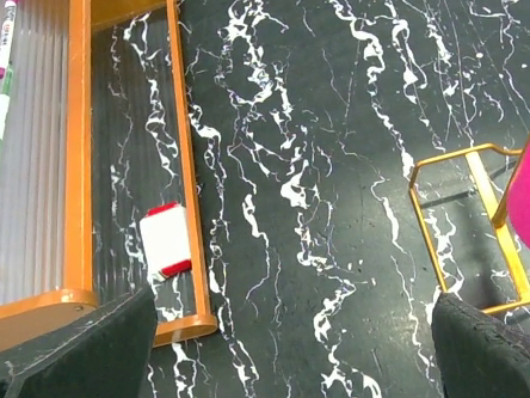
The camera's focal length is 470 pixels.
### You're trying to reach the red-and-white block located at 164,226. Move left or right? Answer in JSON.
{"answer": "left"}

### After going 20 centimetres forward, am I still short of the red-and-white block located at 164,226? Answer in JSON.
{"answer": true}

